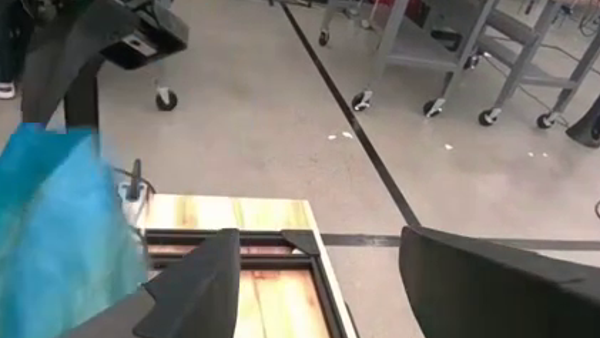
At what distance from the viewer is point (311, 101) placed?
3.090 m

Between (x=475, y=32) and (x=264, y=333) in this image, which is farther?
(x=475, y=32)

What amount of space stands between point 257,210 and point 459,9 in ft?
10.163

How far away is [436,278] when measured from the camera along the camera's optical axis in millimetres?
93

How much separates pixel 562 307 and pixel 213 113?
2697 mm

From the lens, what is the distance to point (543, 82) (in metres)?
3.416

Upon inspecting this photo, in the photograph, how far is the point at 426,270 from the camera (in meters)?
0.097

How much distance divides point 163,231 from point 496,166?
264.5cm

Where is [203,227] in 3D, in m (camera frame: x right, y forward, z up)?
(-0.176, 0.826, -0.105)

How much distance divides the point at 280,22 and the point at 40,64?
167.61 inches

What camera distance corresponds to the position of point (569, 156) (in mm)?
3331

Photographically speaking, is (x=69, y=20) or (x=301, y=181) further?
(x=301, y=181)

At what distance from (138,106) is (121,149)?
0.438 metres

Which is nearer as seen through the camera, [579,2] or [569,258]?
[569,258]

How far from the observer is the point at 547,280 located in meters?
0.066

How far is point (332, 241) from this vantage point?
204.0cm

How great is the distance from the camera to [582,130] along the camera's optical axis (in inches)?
141.20

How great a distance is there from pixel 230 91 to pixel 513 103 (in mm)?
2399

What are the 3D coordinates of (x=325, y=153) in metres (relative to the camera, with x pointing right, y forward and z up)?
(0.140, 2.620, 0.088)

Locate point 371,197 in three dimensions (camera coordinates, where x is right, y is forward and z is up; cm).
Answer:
(35.9, 238.3, -14.6)

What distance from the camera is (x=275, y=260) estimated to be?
30.81 inches

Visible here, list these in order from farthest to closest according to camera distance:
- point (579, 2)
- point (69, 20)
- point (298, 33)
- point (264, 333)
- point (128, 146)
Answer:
point (298, 33)
point (579, 2)
point (128, 146)
point (264, 333)
point (69, 20)

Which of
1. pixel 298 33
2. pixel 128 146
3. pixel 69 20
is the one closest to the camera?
pixel 69 20
